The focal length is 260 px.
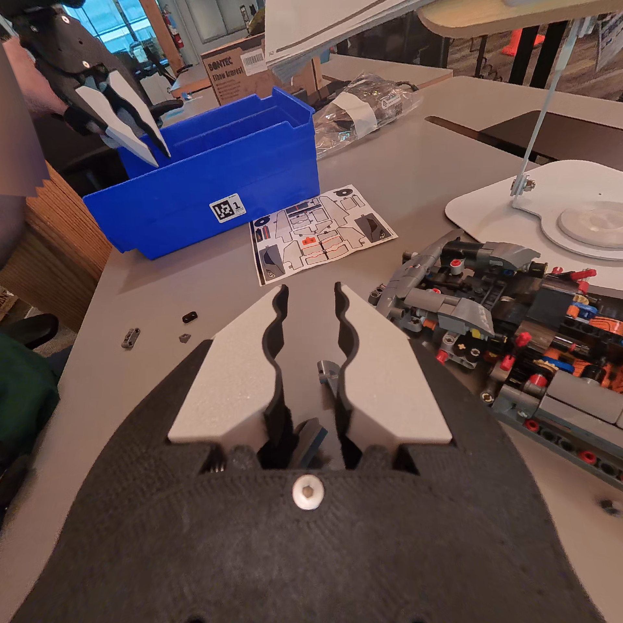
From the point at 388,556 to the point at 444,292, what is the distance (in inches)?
7.14

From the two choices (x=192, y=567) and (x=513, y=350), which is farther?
(x=513, y=350)

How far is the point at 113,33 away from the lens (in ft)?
13.33

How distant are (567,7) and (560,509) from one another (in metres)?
0.25

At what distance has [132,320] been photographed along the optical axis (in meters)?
0.30

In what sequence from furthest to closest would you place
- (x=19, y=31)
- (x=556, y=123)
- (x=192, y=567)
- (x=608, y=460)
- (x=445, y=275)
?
(x=556, y=123), (x=19, y=31), (x=445, y=275), (x=608, y=460), (x=192, y=567)

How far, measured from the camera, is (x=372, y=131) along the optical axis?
1.600ft

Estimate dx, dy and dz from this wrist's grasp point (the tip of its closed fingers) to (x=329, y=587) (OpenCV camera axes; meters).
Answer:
(0.002, 0.056, -0.113)

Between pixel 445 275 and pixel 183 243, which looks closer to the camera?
pixel 445 275

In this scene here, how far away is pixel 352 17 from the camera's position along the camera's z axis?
184 millimetres

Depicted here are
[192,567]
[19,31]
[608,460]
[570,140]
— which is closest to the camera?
[192,567]

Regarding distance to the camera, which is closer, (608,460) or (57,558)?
(57,558)

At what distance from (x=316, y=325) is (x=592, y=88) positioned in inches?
127.24

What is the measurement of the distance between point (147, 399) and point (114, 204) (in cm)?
32.8

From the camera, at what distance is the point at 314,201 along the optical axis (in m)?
0.38

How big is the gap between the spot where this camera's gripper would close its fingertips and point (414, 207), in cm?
23.1

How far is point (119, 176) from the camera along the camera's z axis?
78.6 cm

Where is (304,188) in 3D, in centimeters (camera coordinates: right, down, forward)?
(-1.0, -17.3, 36.9)

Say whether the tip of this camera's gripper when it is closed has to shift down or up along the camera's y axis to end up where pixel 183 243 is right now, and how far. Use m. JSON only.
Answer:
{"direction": "up", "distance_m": 0.081}

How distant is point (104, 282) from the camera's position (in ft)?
1.21

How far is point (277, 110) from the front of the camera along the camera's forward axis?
1.483 feet

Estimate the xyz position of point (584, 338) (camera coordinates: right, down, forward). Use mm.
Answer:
(153, 15, 147)

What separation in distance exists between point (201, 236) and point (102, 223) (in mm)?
110

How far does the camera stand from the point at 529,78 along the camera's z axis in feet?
7.37

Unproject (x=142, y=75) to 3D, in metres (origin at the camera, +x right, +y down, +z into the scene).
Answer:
(-2.623, -3.668, 4.067)

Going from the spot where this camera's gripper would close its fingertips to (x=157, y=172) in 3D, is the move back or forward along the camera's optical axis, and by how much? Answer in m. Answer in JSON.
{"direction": "forward", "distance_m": 0.138}

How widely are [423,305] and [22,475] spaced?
0.33 meters
